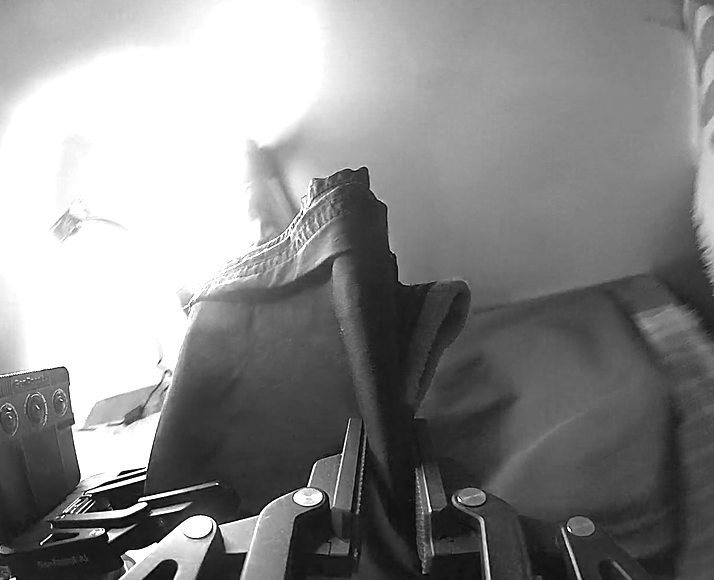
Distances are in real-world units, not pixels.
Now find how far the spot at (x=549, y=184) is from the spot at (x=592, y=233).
Close to 10.6 centimeters.
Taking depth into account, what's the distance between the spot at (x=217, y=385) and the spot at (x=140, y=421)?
I get 56.9 centimeters.
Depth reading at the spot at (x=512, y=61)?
Maybe 32.1 centimeters.
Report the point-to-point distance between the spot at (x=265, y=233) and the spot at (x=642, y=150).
Around 49.6 centimeters.
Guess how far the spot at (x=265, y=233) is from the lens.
Maybe 35.1 centimeters.
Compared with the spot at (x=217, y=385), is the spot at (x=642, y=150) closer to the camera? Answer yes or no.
no
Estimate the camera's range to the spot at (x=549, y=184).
Roughly 40.2 centimeters.
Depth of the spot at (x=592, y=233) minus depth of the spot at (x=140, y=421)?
Just about -13.4 centimeters.
